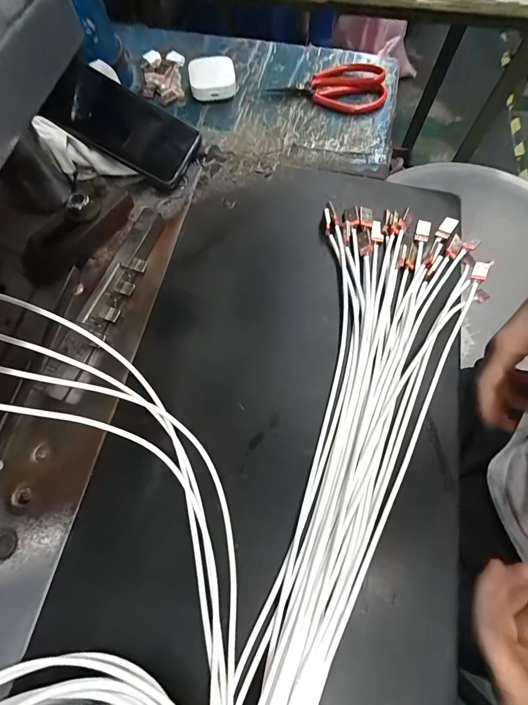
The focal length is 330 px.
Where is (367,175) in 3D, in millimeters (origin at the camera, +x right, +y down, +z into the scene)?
(104, -177, 334)

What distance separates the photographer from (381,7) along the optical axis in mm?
525

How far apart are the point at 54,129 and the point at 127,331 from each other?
0.638 feet

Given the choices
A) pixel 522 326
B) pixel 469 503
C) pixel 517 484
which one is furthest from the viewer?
pixel 469 503

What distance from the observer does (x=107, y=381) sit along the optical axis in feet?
0.802

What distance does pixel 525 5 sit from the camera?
0.489 metres

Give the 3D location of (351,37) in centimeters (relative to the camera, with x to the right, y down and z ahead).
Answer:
(38.3, -137.4, 145.4)

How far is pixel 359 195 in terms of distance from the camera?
32.1 cm

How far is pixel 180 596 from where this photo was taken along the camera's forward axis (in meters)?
0.212

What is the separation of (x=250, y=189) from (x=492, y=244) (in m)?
0.688

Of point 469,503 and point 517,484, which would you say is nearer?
point 517,484

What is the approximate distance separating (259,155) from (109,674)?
42.2 centimetres

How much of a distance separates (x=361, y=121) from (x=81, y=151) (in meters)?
0.284

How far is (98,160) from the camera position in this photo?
318 mm

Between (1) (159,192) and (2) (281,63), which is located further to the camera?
(2) (281,63)

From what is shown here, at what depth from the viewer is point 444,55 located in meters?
0.735

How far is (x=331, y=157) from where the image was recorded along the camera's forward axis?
0.340 metres

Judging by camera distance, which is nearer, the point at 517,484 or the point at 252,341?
the point at 252,341

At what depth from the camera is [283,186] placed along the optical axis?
330mm

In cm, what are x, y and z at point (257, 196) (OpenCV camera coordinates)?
(-0.6, -15.3, 32.7)

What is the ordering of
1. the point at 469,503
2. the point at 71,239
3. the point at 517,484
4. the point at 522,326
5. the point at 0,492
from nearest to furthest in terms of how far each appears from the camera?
the point at 0,492
the point at 71,239
the point at 522,326
the point at 517,484
the point at 469,503

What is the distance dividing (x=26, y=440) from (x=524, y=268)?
3.169ft

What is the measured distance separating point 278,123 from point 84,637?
46.6cm
